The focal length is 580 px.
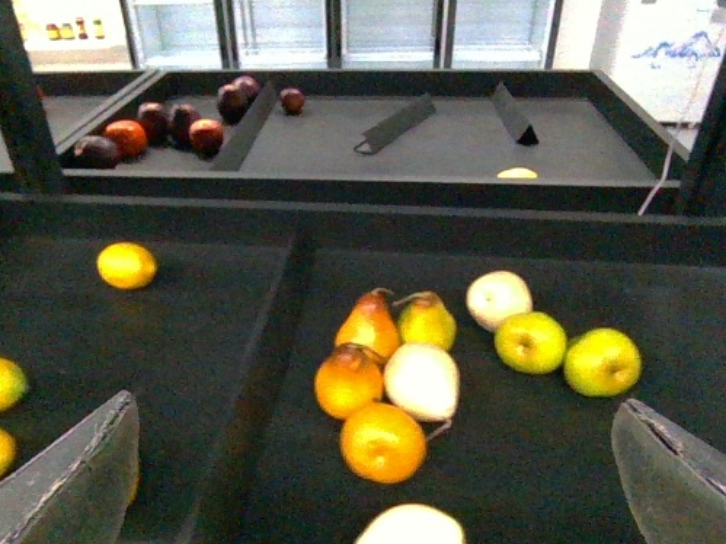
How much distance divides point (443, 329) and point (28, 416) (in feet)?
1.622

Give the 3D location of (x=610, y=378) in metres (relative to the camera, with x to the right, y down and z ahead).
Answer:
(0.270, 0.117, 0.645)

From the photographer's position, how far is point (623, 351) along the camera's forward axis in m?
0.651

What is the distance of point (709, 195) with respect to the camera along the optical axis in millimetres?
947

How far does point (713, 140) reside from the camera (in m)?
0.904

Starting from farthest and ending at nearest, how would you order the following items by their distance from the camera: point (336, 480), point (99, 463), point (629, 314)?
point (629, 314)
point (336, 480)
point (99, 463)

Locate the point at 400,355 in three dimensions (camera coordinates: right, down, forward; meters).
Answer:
(0.042, 0.094, 0.650)

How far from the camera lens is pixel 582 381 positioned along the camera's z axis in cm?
65.4

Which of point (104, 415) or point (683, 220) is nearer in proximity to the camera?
point (104, 415)

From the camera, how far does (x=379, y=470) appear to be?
1.794 ft

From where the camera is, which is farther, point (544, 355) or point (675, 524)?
point (544, 355)

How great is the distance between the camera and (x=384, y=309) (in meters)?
0.727

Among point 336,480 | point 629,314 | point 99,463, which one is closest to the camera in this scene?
point 99,463

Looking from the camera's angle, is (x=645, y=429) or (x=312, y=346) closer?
(x=645, y=429)

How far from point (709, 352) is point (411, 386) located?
0.400 metres

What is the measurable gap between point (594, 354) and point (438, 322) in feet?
0.578

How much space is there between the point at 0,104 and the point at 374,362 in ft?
2.572

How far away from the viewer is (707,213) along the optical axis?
0.959 metres

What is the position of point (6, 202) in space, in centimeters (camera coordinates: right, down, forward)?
(-61.0, -11.9, 95.5)

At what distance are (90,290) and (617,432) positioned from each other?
2.870 ft

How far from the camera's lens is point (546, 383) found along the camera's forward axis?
0.685m

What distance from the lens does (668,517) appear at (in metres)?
0.088

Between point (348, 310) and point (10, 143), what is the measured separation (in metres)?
0.679
